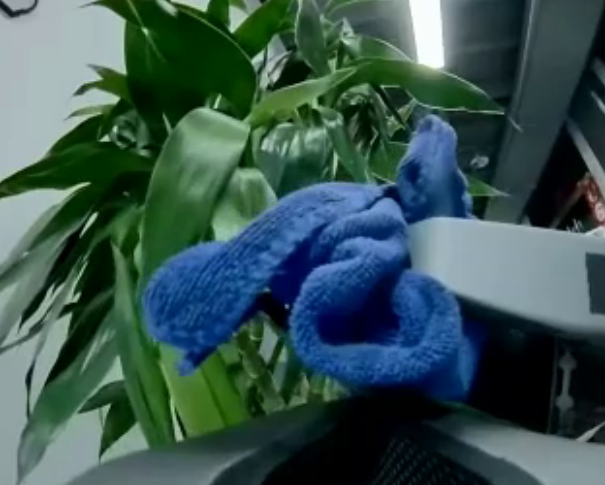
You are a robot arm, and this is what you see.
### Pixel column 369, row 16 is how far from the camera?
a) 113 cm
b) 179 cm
b)

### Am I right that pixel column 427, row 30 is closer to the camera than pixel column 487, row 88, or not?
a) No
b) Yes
b)

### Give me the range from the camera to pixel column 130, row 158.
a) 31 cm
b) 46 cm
a)

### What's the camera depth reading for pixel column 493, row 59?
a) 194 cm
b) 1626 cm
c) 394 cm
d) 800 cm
a)

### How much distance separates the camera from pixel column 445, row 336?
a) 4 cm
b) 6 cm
b)

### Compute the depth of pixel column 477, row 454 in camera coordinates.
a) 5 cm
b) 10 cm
a)

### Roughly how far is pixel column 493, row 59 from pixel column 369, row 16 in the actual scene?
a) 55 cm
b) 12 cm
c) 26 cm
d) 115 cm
d)

